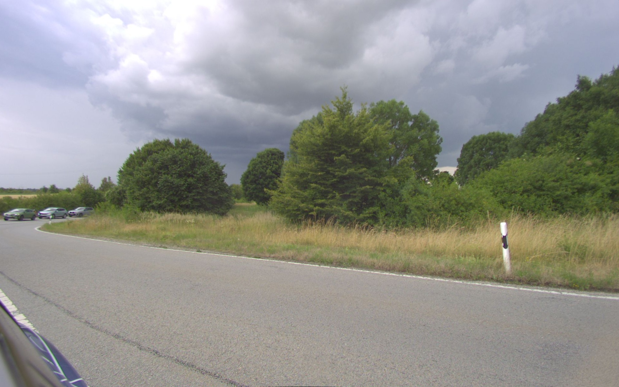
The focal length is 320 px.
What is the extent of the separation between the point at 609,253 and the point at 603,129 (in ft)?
46.8

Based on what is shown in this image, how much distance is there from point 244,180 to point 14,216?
2939 centimetres

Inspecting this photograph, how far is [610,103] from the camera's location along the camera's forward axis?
20309 mm

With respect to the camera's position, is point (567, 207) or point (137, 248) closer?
point (137, 248)

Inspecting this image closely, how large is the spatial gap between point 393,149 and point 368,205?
11.9 feet

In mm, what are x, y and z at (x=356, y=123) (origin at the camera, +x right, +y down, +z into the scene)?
(2292, -2991, 14363)

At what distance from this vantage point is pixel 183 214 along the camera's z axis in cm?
2653

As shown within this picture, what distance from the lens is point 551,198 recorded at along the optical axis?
50.1 feet

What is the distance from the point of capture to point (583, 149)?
1858cm

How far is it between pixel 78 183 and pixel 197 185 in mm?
55077

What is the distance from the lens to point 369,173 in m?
15.0

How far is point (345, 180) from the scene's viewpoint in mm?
16917

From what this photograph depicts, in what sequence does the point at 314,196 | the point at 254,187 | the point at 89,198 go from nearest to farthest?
the point at 314,196
the point at 254,187
the point at 89,198

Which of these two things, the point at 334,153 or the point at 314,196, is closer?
the point at 314,196

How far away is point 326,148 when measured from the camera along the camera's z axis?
576 inches

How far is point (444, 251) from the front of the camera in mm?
8320

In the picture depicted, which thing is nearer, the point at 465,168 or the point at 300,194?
the point at 300,194

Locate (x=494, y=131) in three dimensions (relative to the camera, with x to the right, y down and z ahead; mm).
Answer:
(23224, -7259, 39471)

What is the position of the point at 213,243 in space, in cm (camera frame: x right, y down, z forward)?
(-342, 184, 1202)

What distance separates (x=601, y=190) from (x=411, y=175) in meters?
9.51

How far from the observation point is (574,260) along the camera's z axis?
7.39 metres

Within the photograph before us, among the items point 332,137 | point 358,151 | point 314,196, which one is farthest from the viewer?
point 358,151

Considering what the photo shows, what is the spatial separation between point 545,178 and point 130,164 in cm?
3702
